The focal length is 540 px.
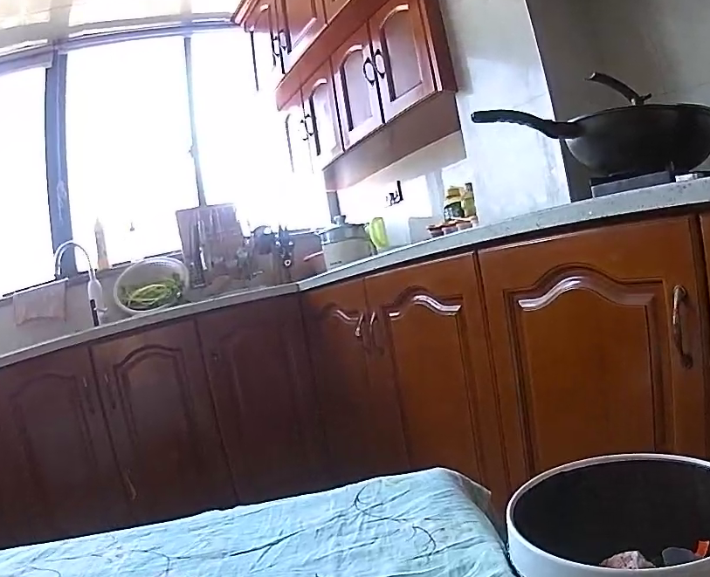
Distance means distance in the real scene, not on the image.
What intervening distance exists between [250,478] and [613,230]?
1.377 m

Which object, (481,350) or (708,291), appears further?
(481,350)

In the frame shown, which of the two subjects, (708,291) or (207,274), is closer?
(708,291)

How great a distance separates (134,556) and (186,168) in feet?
7.107

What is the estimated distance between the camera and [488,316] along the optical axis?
988 millimetres

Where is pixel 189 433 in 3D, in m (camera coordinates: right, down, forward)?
(-0.531, 0.429, 1.598)

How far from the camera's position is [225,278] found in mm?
2076

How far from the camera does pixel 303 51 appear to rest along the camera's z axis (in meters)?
1.922

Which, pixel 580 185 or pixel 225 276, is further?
pixel 225 276

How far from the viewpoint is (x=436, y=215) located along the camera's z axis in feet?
6.432

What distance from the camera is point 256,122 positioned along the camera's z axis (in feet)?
8.357

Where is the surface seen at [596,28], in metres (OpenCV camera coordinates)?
(0.609, -0.762, 1.263)

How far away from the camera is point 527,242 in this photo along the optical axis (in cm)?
87.6

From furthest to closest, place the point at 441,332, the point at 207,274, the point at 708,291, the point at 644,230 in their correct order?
1. the point at 207,274
2. the point at 441,332
3. the point at 644,230
4. the point at 708,291

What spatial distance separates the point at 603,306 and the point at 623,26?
923 millimetres

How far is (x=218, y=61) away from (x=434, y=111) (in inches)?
55.97

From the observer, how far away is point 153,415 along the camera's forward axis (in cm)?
156.1

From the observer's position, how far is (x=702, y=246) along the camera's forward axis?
0.595 meters

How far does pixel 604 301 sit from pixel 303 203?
1948 millimetres

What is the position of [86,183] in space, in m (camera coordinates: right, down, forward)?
(-1.201, -0.534, 2.198)

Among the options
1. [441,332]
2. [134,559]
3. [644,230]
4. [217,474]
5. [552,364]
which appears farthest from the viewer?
[217,474]

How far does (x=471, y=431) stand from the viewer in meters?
1.084

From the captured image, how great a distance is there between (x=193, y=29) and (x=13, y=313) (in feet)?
5.163
